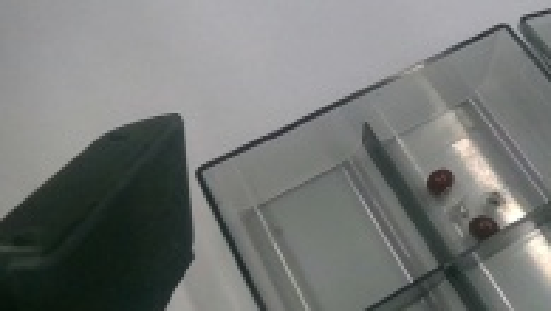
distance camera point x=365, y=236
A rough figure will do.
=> 232 mm
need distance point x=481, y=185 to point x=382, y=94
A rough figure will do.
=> 58 mm
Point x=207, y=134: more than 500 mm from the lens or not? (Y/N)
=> N
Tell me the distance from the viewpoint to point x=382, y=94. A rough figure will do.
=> 213 mm
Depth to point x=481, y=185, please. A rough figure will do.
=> 234 mm
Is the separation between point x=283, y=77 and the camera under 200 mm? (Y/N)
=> N
